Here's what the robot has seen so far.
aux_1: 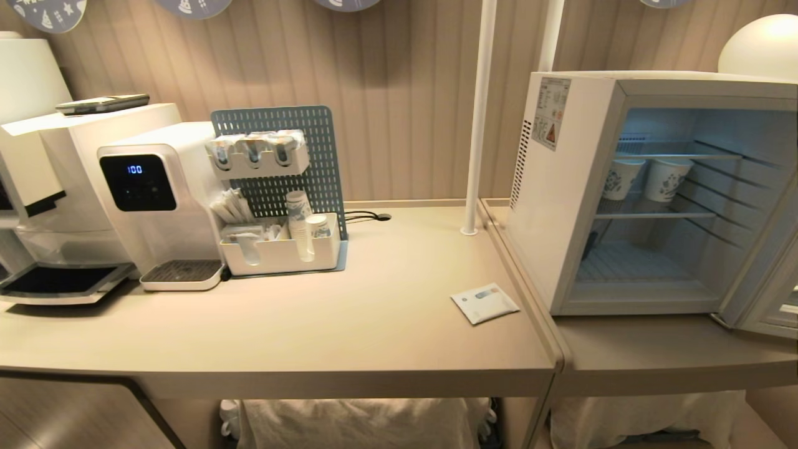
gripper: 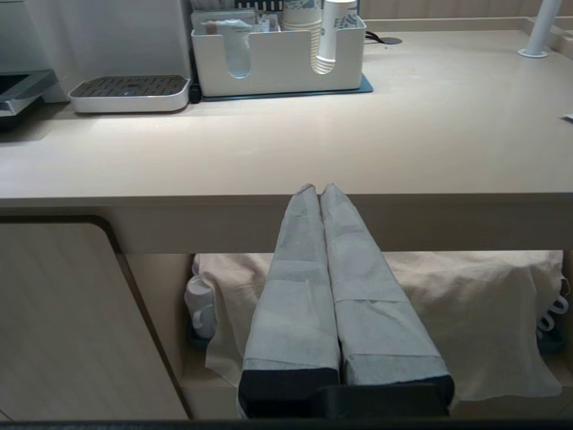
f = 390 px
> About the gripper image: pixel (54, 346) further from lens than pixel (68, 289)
Yes.
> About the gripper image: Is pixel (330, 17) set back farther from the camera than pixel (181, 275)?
No.
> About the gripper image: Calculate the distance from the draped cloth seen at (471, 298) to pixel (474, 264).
About 6.7 centimeters.
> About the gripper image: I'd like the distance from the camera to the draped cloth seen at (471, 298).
About 74.0 centimeters.
